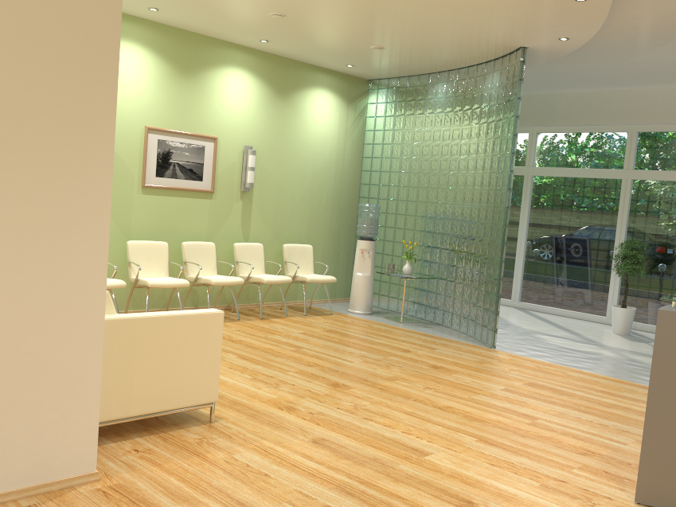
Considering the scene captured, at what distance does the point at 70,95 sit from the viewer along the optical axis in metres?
3.26

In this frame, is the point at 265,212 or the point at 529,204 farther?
the point at 529,204

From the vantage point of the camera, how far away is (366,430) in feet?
15.5

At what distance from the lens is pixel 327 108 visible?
10.0 m

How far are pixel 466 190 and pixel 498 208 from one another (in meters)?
0.90

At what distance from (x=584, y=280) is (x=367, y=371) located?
5.85m

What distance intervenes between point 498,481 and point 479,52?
5587 mm

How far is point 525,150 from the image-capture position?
1172 cm

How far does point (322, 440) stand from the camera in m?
4.43

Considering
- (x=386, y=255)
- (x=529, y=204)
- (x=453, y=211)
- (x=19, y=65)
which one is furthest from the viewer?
(x=529, y=204)

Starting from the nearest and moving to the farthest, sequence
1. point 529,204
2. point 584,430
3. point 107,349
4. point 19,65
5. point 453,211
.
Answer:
1. point 19,65
2. point 107,349
3. point 584,430
4. point 453,211
5. point 529,204

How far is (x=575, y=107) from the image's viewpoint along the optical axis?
10969 millimetres

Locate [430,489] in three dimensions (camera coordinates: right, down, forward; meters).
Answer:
(0.50, 1.28, 3.80)

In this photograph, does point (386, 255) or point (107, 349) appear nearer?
point (107, 349)

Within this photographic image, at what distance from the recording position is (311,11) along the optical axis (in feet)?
23.0

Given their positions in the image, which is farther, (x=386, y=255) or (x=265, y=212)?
(x=386, y=255)

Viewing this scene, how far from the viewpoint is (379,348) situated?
7.47 m

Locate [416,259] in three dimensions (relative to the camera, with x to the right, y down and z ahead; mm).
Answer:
(1093, 78, 9783)

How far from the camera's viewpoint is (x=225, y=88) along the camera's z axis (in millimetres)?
8784

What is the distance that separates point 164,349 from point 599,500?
2.63 metres

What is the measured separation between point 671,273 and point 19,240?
9.27 meters

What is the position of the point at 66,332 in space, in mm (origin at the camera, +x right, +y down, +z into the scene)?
(-1296, 376, 3371)

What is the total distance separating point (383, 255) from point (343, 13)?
163 inches
